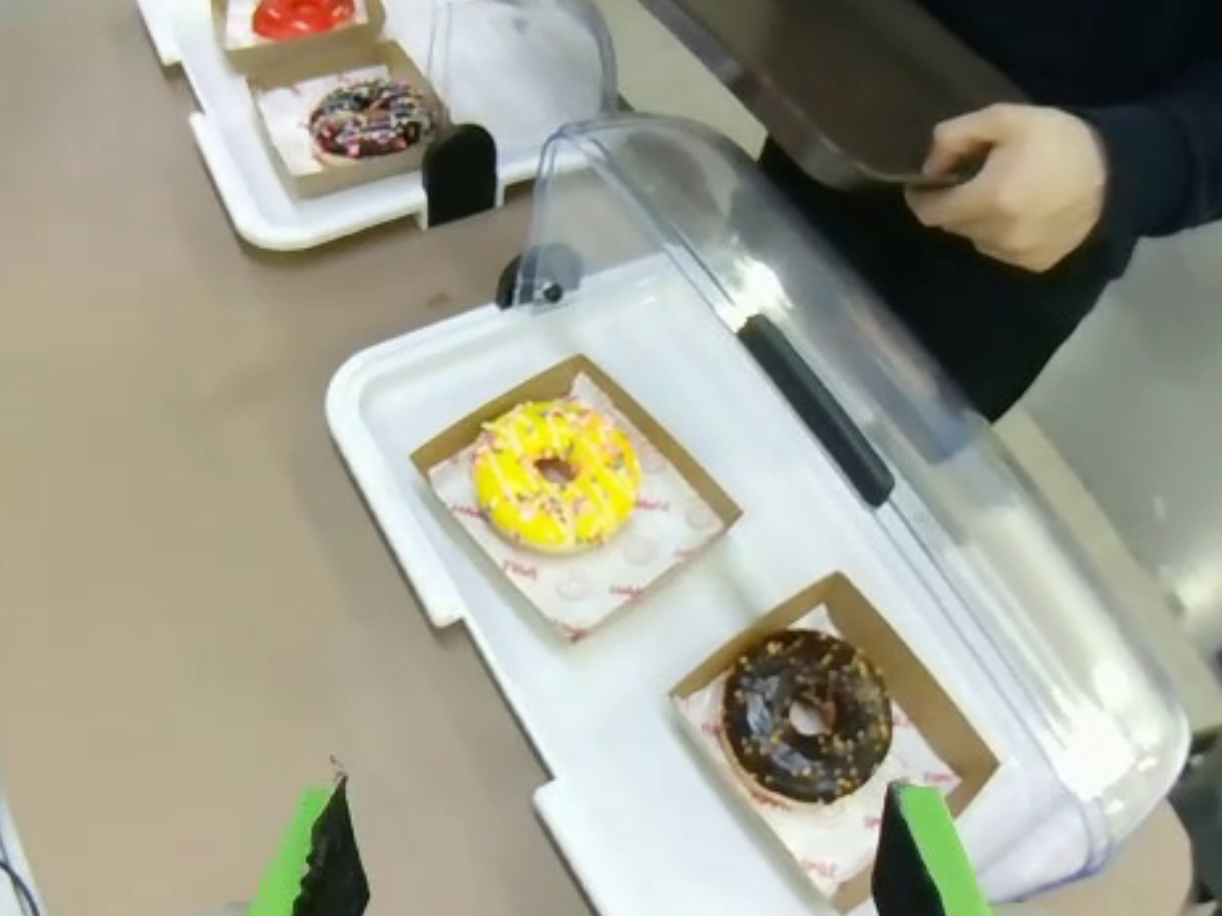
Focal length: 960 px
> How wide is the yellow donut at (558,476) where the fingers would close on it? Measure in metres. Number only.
0.092
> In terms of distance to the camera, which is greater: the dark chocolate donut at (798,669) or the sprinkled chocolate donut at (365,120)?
sprinkled chocolate donut
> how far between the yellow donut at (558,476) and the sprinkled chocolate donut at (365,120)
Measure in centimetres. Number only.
32.0
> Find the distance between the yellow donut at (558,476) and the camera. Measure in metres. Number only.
0.543
